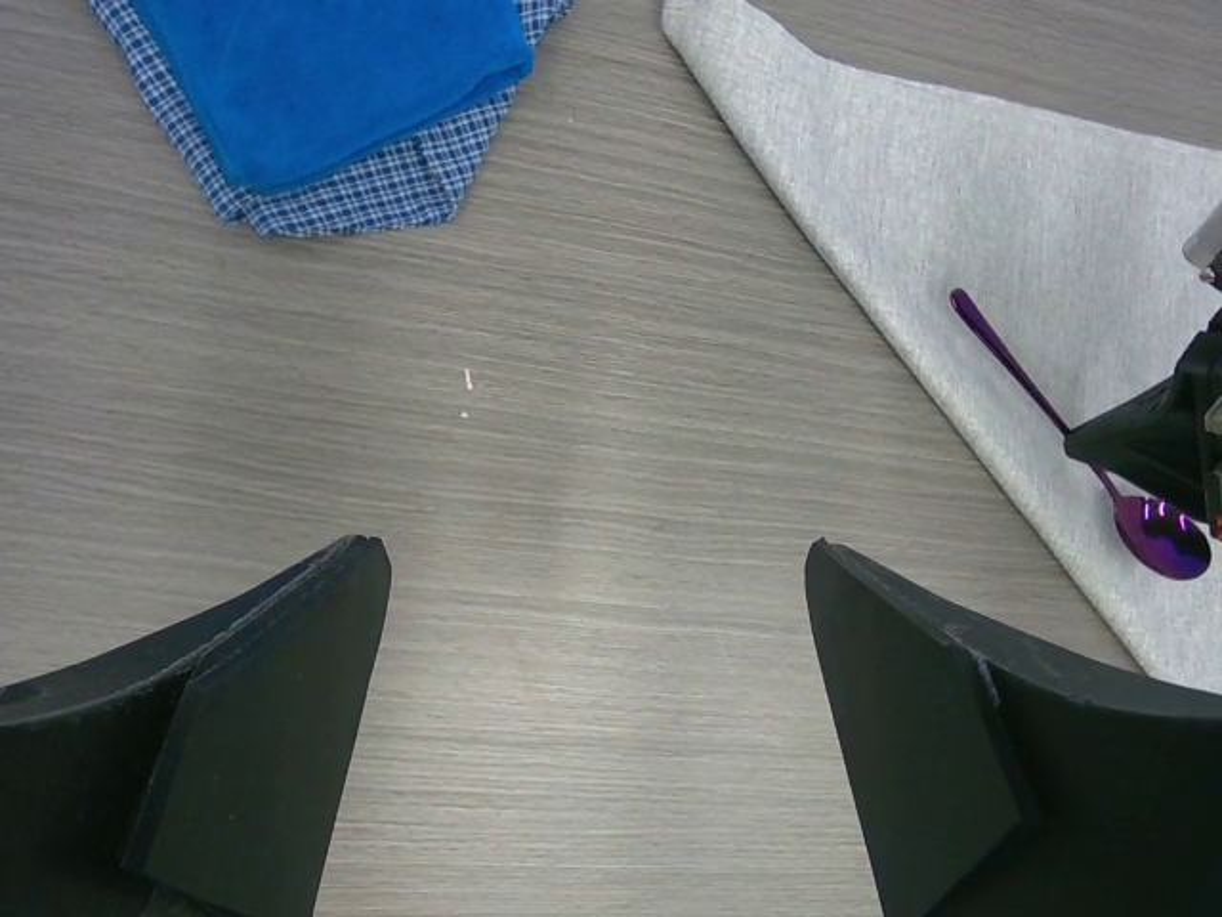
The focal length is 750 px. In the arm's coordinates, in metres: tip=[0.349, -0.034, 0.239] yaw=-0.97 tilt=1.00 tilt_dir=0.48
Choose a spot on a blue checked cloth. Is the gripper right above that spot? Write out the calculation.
Blue checked cloth: pixel (413, 182)
Where the gripper would land: (510, 549)
Gap right in the image ~ -0.051 m
Gap up in the image ~ 0.175 m
Image right, in the arm's axes = (cos(yaw), sin(yaw)) = (cos(-0.97), sin(-0.97)) = (0.565, -0.825)
Image up, in the arm's axes = (-sin(yaw), cos(yaw)) = (0.825, 0.565)
Move = gap right * image right + gap up * image up = -0.051 * (0.565, -0.825) + 0.175 * (0.825, 0.565) = (0.116, 0.141) m
Goal = tip + move = (0.349, -0.034) + (0.116, 0.141) = (0.465, 0.107) m
Length of the move = sqrt(0.116**2 + 0.141**2) = 0.183 m
Lined up (within 0.02 m)? 0.183 >= 0.02, so no
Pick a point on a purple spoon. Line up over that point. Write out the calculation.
Purple spoon: pixel (1159, 535)
Where the gripper would land: (510, 549)
Gap right in the image ~ 0.357 m
Gap up in the image ~ 0.008 m
Image right, in the arm's axes = (cos(yaw), sin(yaw)) = (cos(-0.97), sin(-0.97)) = (0.565, -0.825)
Image up, in the arm's axes = (-sin(yaw), cos(yaw)) = (0.825, 0.565)
Move = gap right * image right + gap up * image up = 0.357 * (0.565, -0.825) + 0.008 * (0.825, 0.565) = (0.208, -0.290) m
Goal = tip + move = (0.349, -0.034) + (0.208, -0.290) = (0.557, -0.324) m
Length of the move = sqrt(0.208**2 + (-0.290)**2) = 0.357 m
Lined up before moving (within 0.02 m)? 0.357 >= 0.02, so no
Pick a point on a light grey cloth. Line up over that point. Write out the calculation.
Light grey cloth: pixel (927, 190)
Where the gripper would land: (510, 549)
Gap right in the image ~ 0.232 m
Gap up in the image ~ 0.205 m
Image right, in the arm's axes = (cos(yaw), sin(yaw)) = (cos(-0.97), sin(-0.97)) = (0.565, -0.825)
Image up, in the arm's axes = (-sin(yaw), cos(yaw)) = (0.825, 0.565)
Move = gap right * image right + gap up * image up = 0.232 * (0.565, -0.825) + 0.205 * (0.825, 0.565) = (0.300, -0.076) m
Goal = tip + move = (0.349, -0.034) + (0.300, -0.076) = (0.649, -0.110) m
Length of the move = sqrt(0.300**2 + (-0.076)**2) = 0.309 m
Lined up before moving (within 0.02 m)? 0.309 >= 0.02, so no
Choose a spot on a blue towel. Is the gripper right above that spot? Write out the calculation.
Blue towel: pixel (298, 86)
Where the gripper would land: (510, 549)
Gap right in the image ~ -0.101 m
Gap up in the image ~ 0.203 m
Image right, in the arm's axes = (cos(yaw), sin(yaw)) = (cos(-0.97), sin(-0.97)) = (0.565, -0.825)
Image up, in the arm's axes = (-sin(yaw), cos(yaw)) = (0.825, 0.565)
Move = gap right * image right + gap up * image up = -0.101 * (0.565, -0.825) + 0.203 * (0.825, 0.565) = (0.110, 0.198) m
Goal = tip + move = (0.349, -0.034) + (0.110, 0.198) = (0.459, 0.164) m
Length of the move = sqrt(0.110**2 + 0.198**2) = 0.227 m
Lined up (within 0.02 m)? 0.227 >= 0.02, so no
